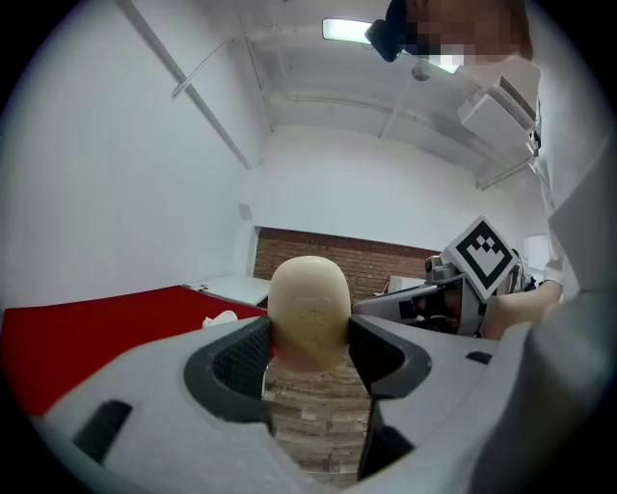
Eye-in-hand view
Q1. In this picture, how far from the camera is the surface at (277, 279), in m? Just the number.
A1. 0.09

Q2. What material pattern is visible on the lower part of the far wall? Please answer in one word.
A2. Brick

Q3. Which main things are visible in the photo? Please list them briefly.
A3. Gripper, pale rounded object, red surface, fiducial marker, ceiling light, person

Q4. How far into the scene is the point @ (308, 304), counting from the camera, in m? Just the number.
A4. 0.08

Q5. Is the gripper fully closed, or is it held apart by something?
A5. Held apart by a pale object

